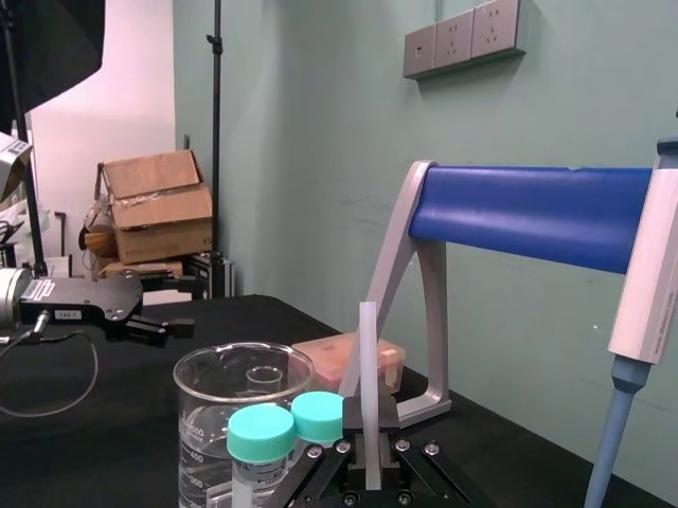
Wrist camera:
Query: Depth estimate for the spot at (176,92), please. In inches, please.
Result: 99.8
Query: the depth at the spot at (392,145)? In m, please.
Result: 0.987
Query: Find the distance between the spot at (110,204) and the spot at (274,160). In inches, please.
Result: 30.3
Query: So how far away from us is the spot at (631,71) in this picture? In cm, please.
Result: 57.9
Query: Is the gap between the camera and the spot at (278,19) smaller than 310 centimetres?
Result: yes
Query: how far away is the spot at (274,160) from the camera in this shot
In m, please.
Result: 1.491
